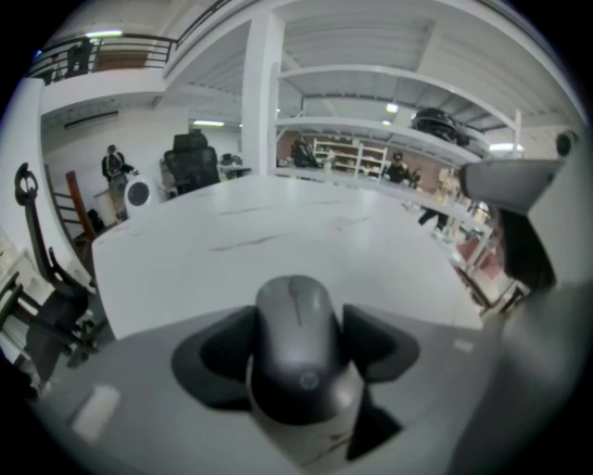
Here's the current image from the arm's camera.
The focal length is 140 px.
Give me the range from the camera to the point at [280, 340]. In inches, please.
approximately 2.8 inches
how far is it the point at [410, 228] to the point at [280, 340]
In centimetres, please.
approximately 34.9 centimetres
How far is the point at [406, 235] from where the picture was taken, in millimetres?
approximately 247 millimetres
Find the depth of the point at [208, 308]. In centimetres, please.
approximately 10.6 centimetres
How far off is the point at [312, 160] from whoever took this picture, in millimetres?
approximately 1458 millimetres
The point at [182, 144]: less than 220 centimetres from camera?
yes
